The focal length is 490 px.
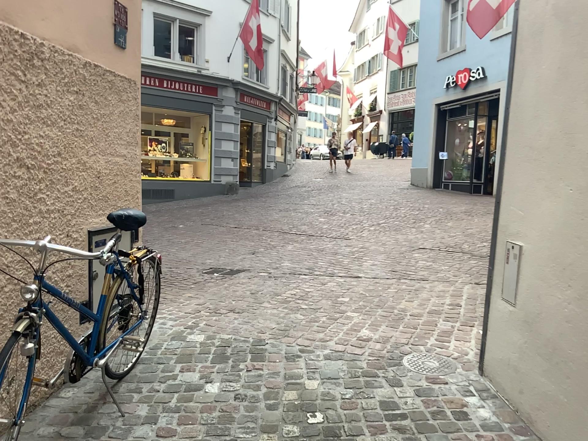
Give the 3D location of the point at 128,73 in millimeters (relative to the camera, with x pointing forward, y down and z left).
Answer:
(3139, -940, 1025)

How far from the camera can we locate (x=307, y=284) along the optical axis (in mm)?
4566

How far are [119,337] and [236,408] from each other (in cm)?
70

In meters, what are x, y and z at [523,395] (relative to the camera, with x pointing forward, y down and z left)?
(2.26, 0.80, -1.08)

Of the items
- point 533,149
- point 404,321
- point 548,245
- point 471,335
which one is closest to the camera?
point 548,245

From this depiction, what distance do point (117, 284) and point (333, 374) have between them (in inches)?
49.1

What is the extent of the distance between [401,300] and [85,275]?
8.23 feet

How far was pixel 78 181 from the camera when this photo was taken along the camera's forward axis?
262 centimetres

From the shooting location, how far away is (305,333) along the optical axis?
11.0 ft

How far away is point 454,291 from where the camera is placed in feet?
14.2

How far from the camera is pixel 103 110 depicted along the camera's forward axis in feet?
9.37

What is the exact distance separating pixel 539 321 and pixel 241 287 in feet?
9.09

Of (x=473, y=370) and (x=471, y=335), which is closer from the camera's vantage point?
(x=473, y=370)

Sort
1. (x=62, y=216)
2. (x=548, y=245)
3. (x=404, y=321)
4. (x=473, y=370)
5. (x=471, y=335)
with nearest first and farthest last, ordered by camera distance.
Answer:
(x=548, y=245) < (x=62, y=216) < (x=473, y=370) < (x=471, y=335) < (x=404, y=321)

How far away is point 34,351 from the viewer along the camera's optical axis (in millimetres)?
1768

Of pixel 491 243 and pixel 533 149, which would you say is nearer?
pixel 533 149

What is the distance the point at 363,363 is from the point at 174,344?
1182 mm

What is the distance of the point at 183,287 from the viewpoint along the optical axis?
14.5 feet

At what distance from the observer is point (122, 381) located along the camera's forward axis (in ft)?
8.57

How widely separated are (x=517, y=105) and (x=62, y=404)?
2.68 m

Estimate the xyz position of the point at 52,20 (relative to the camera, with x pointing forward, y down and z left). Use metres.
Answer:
(2.37, -0.97, 1.14)

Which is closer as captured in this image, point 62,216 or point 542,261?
point 542,261

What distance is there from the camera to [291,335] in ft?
10.8
